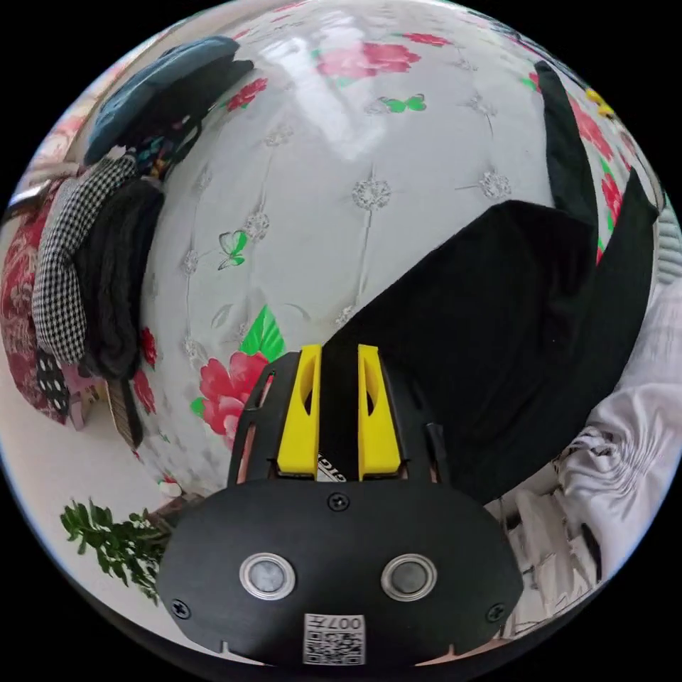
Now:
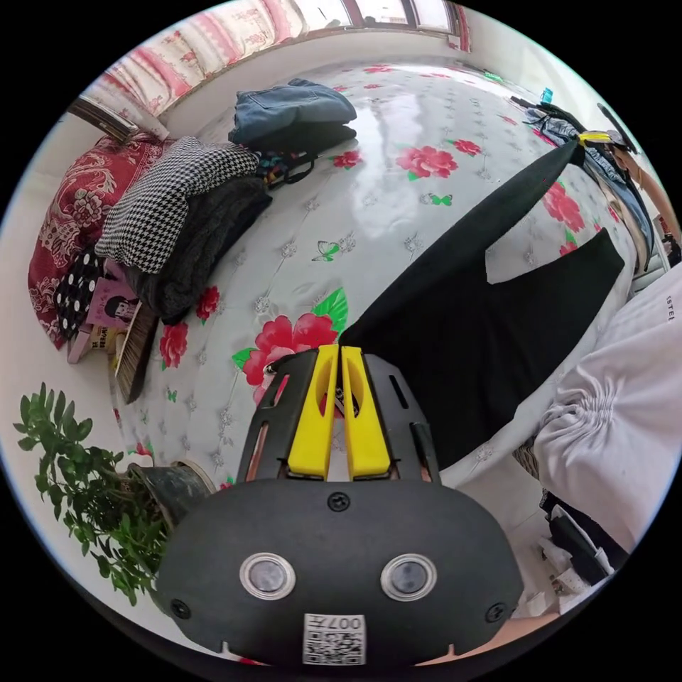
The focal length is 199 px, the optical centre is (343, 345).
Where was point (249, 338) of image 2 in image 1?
[194, 387]
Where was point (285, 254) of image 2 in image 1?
[188, 269]
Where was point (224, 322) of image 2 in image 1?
[168, 369]
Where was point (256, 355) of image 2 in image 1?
[209, 405]
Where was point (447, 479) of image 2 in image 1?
hidden
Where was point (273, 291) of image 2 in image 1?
[193, 326]
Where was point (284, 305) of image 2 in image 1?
[209, 345]
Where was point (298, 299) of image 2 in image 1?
[219, 334]
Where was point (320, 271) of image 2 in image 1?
[233, 283]
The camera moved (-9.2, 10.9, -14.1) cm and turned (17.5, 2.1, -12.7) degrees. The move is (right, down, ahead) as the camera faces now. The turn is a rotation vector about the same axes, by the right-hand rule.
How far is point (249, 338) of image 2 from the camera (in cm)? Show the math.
In image 1: (194, 387)
Lens distortion: too large to triangulate
Depth by eye ~ 39.4 cm
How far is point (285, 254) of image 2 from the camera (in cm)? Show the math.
In image 1: (188, 269)
Lens distortion: too large to triangulate
Depth by eye ~ 39.8 cm
